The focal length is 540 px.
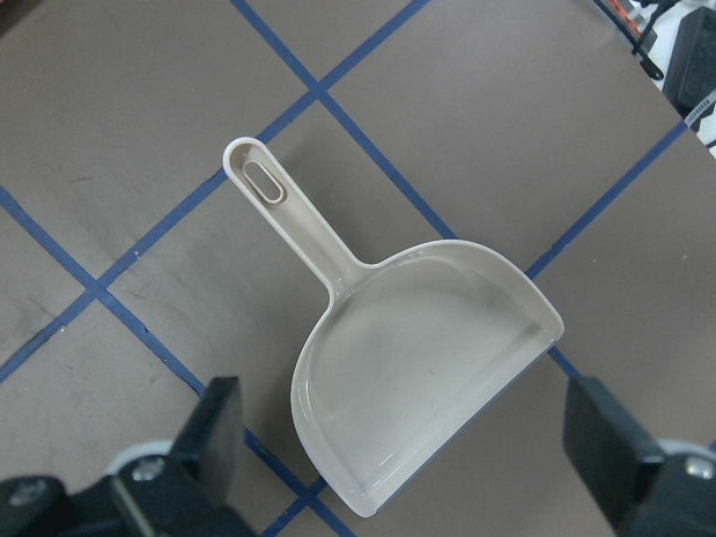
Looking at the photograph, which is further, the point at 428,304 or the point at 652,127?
the point at 652,127

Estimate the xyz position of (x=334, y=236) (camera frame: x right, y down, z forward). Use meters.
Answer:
(-0.019, -0.026, 0.441)

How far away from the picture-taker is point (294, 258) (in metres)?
0.441

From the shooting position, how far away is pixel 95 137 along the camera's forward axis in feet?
1.389

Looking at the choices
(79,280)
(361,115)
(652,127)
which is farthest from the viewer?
(652,127)

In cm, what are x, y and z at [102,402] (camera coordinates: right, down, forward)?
(-19.7, 10.3, 41.3)

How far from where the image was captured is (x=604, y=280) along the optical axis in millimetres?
477

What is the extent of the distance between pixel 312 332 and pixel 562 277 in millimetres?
225

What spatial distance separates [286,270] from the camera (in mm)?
440

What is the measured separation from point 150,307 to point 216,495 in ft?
1.093

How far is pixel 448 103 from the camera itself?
1.537 ft

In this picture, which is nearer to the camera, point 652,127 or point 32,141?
point 32,141

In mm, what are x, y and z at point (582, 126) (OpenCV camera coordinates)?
(204, -129, 485)

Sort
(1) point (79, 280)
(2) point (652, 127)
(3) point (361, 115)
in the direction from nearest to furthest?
(1) point (79, 280) < (3) point (361, 115) < (2) point (652, 127)

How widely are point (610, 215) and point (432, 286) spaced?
0.581 ft

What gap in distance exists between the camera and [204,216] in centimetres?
43.1

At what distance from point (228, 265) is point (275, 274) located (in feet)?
0.126

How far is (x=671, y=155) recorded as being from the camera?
49.3 cm

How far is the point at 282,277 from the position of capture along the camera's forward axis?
0.439m

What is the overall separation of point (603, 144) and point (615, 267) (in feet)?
0.372

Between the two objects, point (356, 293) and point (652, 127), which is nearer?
point (356, 293)

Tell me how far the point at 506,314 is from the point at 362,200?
0.159m

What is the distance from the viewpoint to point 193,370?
425 mm
